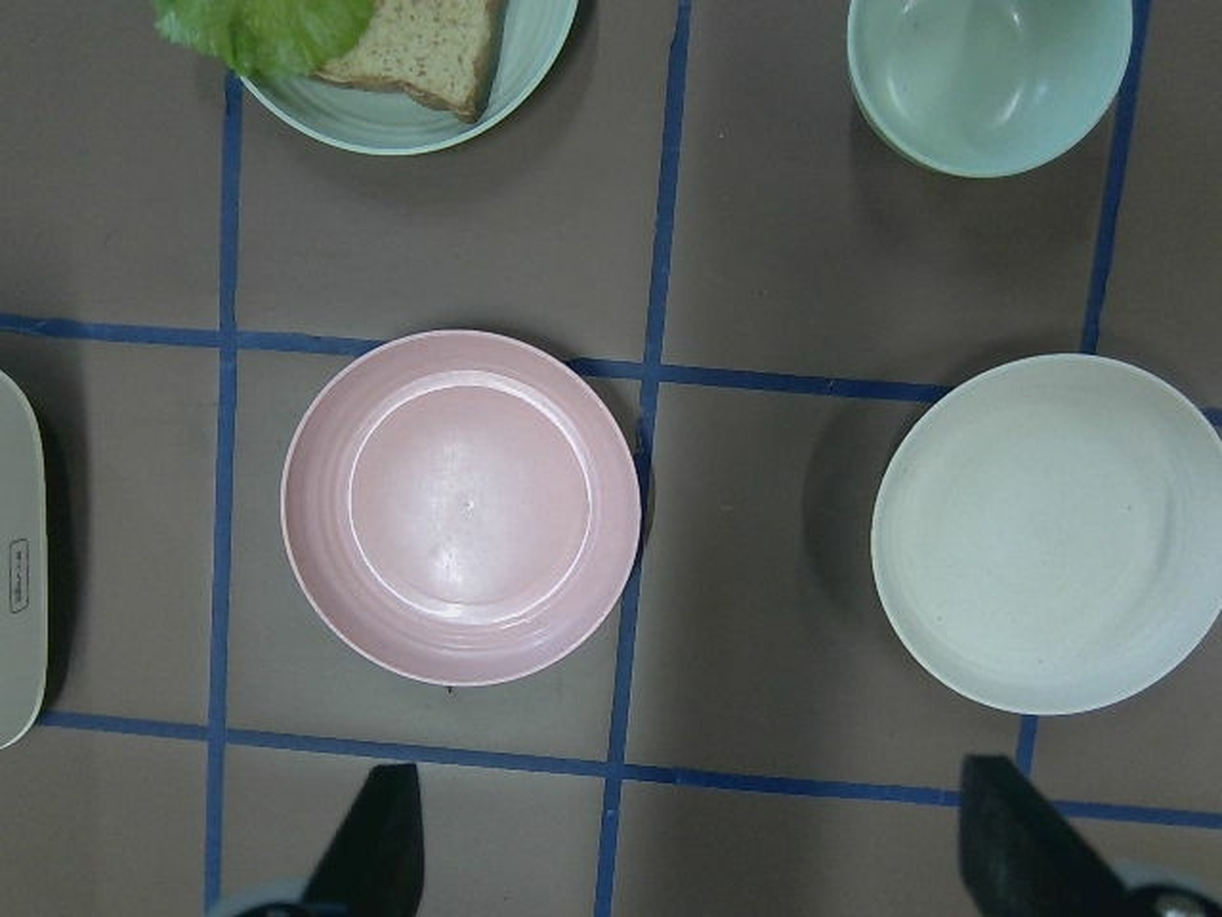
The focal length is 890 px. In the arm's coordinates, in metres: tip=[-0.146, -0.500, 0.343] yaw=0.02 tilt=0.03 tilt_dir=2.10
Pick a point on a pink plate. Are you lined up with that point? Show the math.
Pink plate: pixel (461, 505)
Where the gripper would land: (652, 508)
Error right in the picture ≈ -0.111 m
Error up in the picture ≈ 0.005 m
Picture right, in the arm's axes = (cos(yaw), sin(yaw)) = (cos(0.02), sin(0.02)) = (1.000, 0.020)
Picture up, in the arm's axes = (-sin(yaw), cos(yaw)) = (-0.020, 1.000)
Move = error right * picture right + error up * picture up = -0.111 * (1.000, 0.020) + 0.005 * (-0.020, 1.000) = (-0.111, 0.003) m
Goal = tip + move = (-0.146, -0.500) + (-0.111, 0.003) = (-0.257, -0.497) m
Distance to move = sqrt((-0.111)^2 + 0.003^2) = 0.111 m
Lined up (within 0.02 m)? 0.111 >= 0.02, so no
